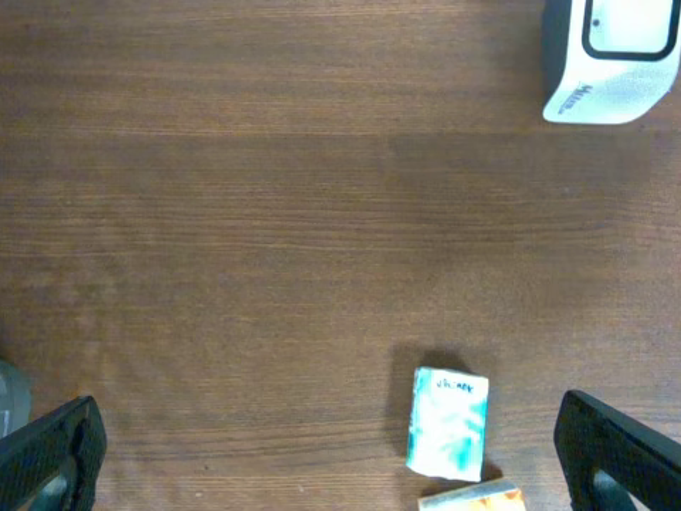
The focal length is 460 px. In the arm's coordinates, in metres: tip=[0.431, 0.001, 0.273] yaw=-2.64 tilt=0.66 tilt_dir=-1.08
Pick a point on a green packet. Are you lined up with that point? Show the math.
Green packet: pixel (447, 427)
Going straight down, the gripper lands at: (327, 370)
Error right in the picture ≈ 0.090 m
Error up in the picture ≈ -0.040 m
Picture right, in the arm's axes = (cos(yaw), sin(yaw)) = (cos(-2.64), sin(-2.64)) = (-0.877, -0.481)
Picture up, in the arm's axes = (-sin(yaw), cos(yaw)) = (0.481, -0.877)
Move = error right × picture right + error up × picture up = 0.090 × (-0.877, -0.481) + (-0.040) × (0.481, -0.877) = (-0.098, -0.008) m
New position = tip + move = (0.431, 0.001) + (-0.098, -0.008) = (0.333, -0.007) m
Length of the move = √((-0.098)² + (-0.008)²) = 0.098 m
Lined up (within 0.02 m)? 0.098 ≥ 0.02, so no
